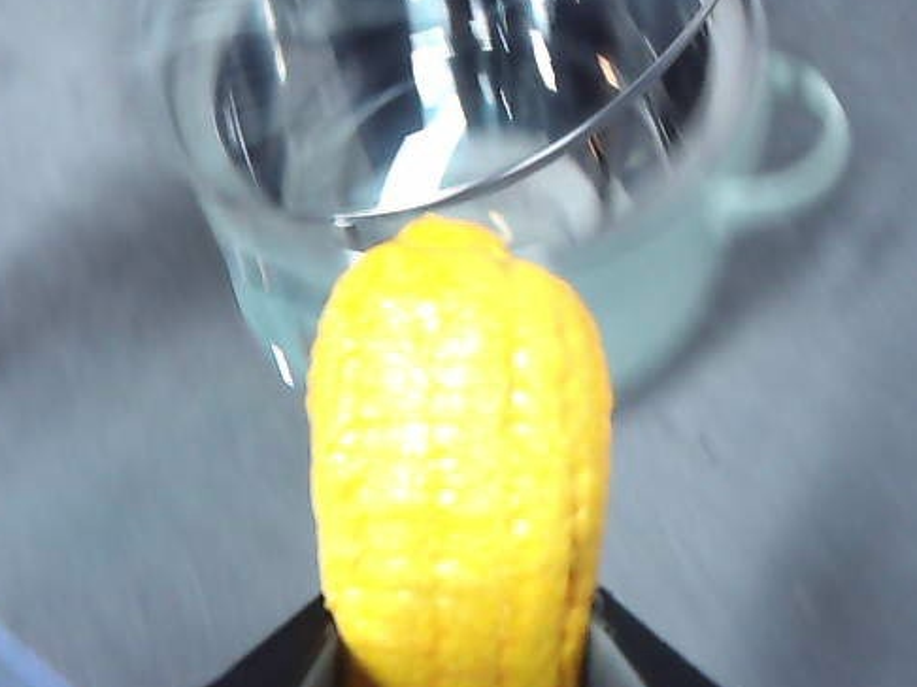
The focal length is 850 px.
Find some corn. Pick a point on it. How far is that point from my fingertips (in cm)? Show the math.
Where the fingertips would meet: pixel (472, 604), depth ≈ 13.4 cm
Corn: pixel (455, 559), depth ≈ 10.2 cm
Forward = object depth - fingertip depth = 10.2 - 13.4 = -3.2 cm
Right of the fingertips ≈ -0.2 cm
Down from the fingertips ≈ -1.2 cm
Distance = sqrt(forward^2 + right^2 + down^2) = sqrt((-3.2)^2 + (-0.2)^2 + (-1.2)^2) = 3.4 cm
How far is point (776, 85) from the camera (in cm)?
33.3
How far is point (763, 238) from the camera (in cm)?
45.1
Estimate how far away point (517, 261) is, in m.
0.11
